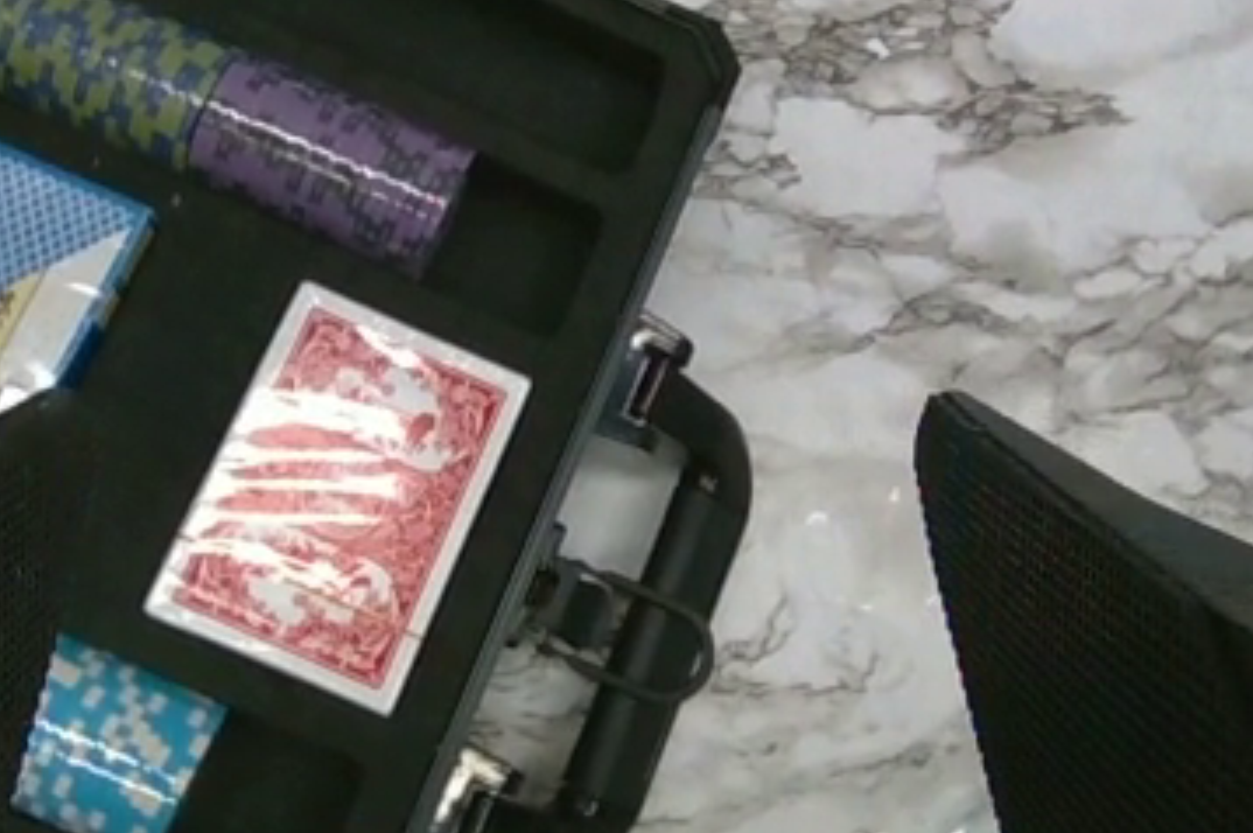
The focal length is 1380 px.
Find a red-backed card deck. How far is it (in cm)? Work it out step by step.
Pixel: (348, 481)
Endpoints: (267, 662), (410, 327)
Size in pixels = sqrt((410 - 267)^2 + (662 - 327)^2) = 364 px
Actual size: about 8.9 cm
Distance from the camera = focal length * actual size / size in pixels = 1380 * 8.9 / 364 = 33.7 cm
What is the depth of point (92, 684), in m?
0.317
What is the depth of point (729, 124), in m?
0.451
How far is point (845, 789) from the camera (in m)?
0.398
